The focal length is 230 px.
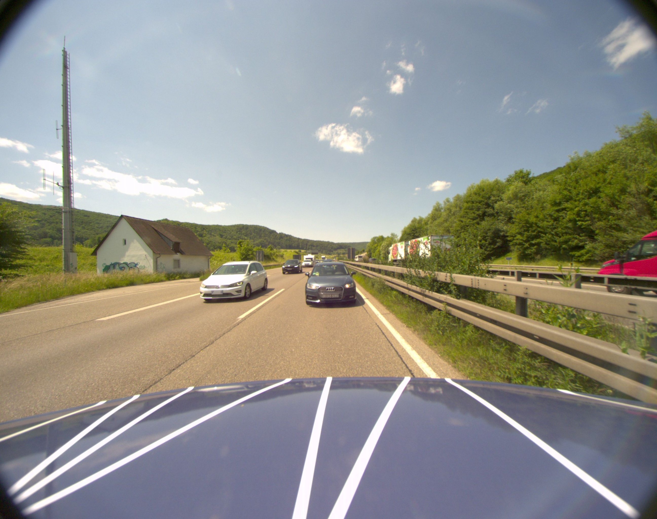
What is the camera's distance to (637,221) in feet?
60.2

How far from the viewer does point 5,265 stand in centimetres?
1688

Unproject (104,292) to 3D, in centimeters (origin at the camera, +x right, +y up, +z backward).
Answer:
(-1556, -206, -1591)

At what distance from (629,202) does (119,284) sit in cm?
4115

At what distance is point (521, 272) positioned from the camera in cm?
2320

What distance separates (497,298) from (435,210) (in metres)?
65.4

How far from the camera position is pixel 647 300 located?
3368mm

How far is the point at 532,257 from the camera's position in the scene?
2752cm

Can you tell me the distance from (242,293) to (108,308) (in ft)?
18.4

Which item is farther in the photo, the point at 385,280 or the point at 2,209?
the point at 2,209

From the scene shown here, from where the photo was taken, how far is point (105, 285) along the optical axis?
16.8 m

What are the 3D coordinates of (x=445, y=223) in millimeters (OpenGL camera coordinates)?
(24981, 8247, -49783)

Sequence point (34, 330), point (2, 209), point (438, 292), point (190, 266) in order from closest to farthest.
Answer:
point (438, 292)
point (34, 330)
point (2, 209)
point (190, 266)

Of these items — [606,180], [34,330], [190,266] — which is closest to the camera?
[34,330]

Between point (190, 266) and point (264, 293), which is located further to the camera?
point (190, 266)

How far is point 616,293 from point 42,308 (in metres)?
18.4

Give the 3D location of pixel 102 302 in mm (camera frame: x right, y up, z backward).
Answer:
(-10840, -1926, -11000)

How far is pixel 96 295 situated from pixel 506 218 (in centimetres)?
4645

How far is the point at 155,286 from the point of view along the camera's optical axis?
61.6 feet

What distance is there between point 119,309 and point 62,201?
717 inches

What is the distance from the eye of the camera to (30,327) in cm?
663

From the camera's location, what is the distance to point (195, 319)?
686cm

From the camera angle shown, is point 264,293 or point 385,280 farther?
point 264,293
